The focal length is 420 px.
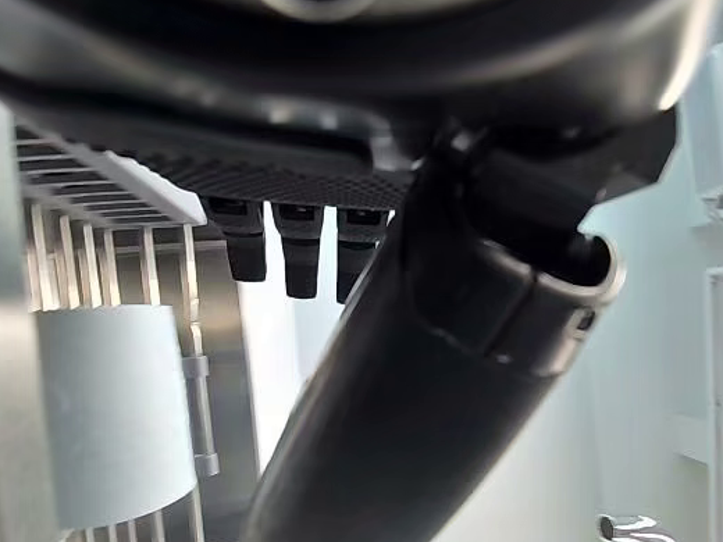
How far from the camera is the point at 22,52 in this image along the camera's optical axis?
4.7cm

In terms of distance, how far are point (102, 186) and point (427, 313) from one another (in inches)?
10.74

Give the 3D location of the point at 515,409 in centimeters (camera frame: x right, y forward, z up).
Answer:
(2.4, 6.3, -2.1)

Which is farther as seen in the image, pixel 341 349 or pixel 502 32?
pixel 341 349

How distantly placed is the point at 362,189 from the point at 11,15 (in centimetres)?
4.7

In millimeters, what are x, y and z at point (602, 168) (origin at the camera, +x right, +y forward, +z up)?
(30, 54, 13)

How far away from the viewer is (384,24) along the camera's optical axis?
1.70 inches

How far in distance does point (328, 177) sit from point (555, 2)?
3.6 centimetres

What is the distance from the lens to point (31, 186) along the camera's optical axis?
0.239 metres

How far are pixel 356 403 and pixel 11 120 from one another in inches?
9.07

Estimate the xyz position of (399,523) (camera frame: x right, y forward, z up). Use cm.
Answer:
(0.7, 7.1, -4.5)

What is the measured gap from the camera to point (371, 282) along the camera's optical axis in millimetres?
63

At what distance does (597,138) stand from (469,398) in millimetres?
39

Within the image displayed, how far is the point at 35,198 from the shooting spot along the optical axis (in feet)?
0.814

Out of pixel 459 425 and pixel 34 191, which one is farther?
pixel 34 191

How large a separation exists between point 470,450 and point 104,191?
28.2 centimetres

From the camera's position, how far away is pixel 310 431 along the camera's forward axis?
68 millimetres

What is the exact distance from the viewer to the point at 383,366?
61 millimetres

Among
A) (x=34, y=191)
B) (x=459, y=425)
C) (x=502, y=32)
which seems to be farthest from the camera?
(x=34, y=191)

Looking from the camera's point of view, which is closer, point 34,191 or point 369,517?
point 369,517

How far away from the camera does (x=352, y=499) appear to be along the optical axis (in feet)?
0.228

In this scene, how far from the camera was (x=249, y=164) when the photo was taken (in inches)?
2.53

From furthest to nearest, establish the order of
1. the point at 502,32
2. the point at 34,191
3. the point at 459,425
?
1. the point at 34,191
2. the point at 459,425
3. the point at 502,32
